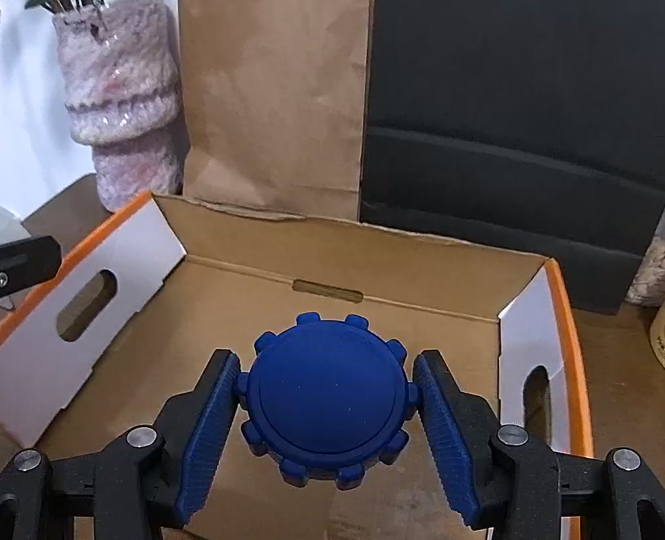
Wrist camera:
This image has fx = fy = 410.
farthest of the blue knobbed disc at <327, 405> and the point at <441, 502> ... The point at <441, 502>
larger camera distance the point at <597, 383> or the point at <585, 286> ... The point at <585, 286>
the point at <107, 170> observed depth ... 15 inches
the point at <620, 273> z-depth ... 11 inches
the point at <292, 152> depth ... 14 inches
